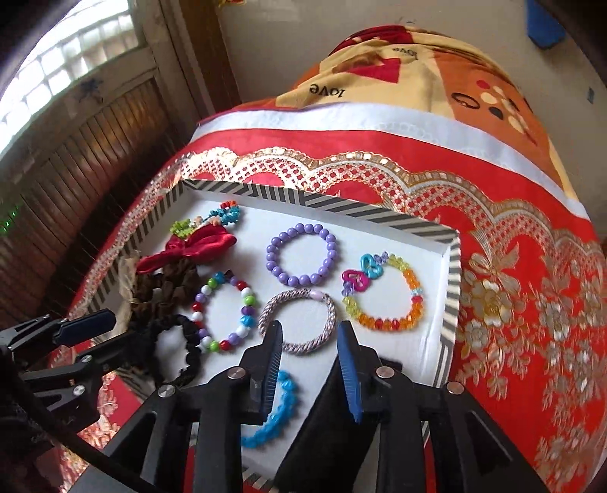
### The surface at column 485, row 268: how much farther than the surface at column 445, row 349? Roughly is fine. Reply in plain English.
The extra depth of the surface at column 485, row 268 over the surface at column 445, row 349 is 55 mm.

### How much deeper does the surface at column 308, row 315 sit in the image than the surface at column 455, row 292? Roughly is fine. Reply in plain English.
Compared with the surface at column 455, row 292, the surface at column 308, row 315 is farther from the lens by 41 mm.

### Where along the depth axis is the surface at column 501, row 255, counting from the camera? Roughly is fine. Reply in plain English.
Measured from the camera, the surface at column 501, row 255 is 183 mm away.

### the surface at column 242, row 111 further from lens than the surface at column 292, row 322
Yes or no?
Yes

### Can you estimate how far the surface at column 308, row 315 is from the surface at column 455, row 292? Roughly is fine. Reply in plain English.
Measured in 3D, the distance from the surface at column 455, row 292 to the surface at column 308, row 315 is 115 mm.

